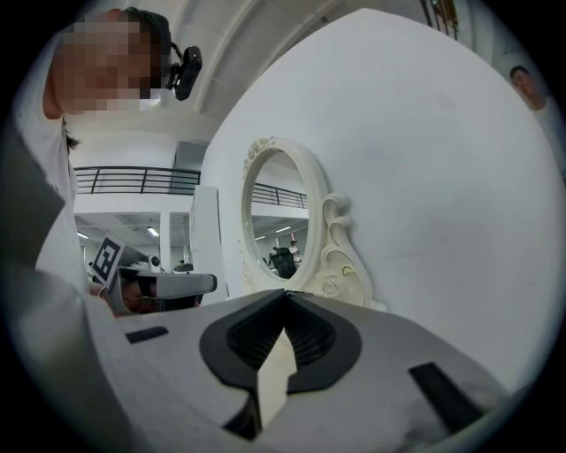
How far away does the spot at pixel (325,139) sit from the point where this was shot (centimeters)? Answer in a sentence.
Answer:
The depth of the spot at pixel (325,139) is 36.5 cm.
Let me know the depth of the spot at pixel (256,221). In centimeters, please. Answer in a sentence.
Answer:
The camera sees the spot at pixel (256,221) at a depth of 71.4 cm.
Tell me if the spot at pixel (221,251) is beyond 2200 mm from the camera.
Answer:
no
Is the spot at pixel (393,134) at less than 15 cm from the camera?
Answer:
no
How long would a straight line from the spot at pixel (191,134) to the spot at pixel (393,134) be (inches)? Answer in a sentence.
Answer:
The vector from the spot at pixel (191,134) to the spot at pixel (393,134) has a length of 223.0 in.
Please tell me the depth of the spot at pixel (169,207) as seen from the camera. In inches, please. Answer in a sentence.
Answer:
The distance between the lens and the spot at pixel (169,207) is 105.6 in.
